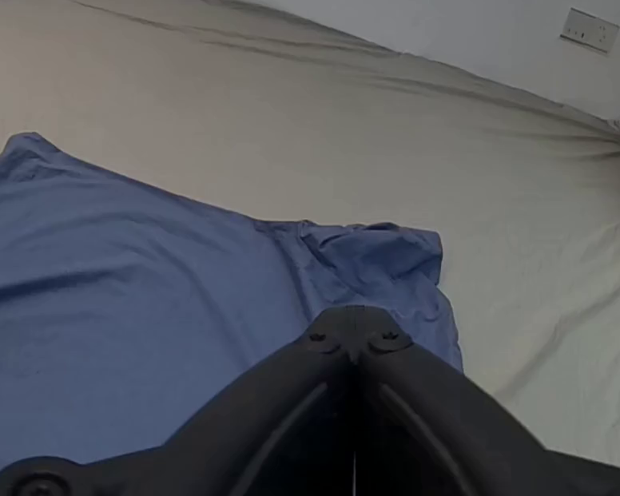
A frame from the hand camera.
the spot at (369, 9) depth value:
116.7 centimetres
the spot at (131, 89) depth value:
76.8 centimetres
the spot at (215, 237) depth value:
55.7 centimetres
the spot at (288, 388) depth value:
8.6 centimetres
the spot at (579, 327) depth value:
54.5 centimetres
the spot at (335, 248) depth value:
52.3 centimetres
